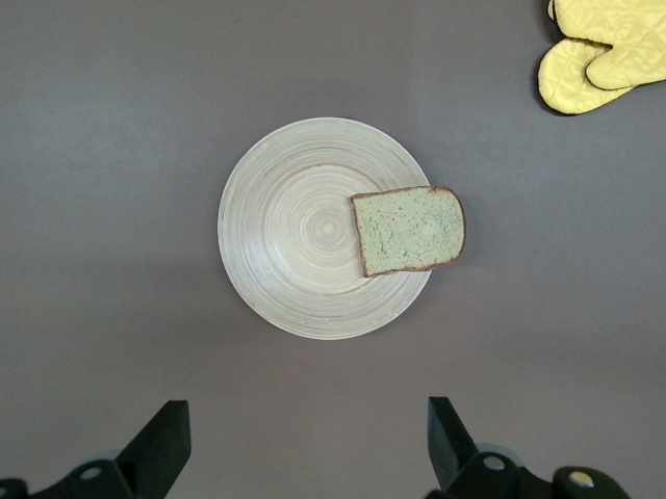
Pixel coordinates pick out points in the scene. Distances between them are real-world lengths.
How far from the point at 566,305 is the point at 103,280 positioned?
685 millimetres

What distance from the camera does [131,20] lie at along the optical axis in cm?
54.9

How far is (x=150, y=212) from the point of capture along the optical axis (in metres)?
0.58

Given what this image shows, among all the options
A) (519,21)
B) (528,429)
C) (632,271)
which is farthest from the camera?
(528,429)

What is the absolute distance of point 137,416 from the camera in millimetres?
625

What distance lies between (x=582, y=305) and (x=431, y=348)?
228 millimetres

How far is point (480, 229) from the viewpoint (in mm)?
578

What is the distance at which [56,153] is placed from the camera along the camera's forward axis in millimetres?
574

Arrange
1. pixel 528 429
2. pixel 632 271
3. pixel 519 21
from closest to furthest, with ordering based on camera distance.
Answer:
pixel 519 21 → pixel 632 271 → pixel 528 429

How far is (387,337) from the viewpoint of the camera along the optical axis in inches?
23.73

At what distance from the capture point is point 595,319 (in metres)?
0.59

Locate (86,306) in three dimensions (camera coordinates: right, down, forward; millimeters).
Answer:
(-376, 79, 604)

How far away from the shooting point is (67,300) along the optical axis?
0.60 m

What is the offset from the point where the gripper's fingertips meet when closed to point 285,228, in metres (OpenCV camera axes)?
(-0.062, -0.099, 0.410)

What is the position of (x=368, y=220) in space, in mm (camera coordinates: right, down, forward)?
(44, -45, 546)

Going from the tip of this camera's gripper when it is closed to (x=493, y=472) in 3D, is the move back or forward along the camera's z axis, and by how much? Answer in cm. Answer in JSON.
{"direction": "back", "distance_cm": 6.5}

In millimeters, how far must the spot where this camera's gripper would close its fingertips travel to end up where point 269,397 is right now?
489

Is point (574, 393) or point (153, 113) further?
point (574, 393)

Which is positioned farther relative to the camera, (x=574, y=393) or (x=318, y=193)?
(x=574, y=393)

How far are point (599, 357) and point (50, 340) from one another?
2.724 feet

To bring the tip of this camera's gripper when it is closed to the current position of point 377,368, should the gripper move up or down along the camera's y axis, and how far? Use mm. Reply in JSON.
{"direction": "down", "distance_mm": 111}

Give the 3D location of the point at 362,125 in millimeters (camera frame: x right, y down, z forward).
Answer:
(34, -169, 526)

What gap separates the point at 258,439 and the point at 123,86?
55.7 centimetres

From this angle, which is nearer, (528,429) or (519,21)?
(519,21)

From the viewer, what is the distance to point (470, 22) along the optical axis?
54.1 cm

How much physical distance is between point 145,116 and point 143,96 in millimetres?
28

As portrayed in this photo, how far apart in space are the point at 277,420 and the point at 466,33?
2.047 feet
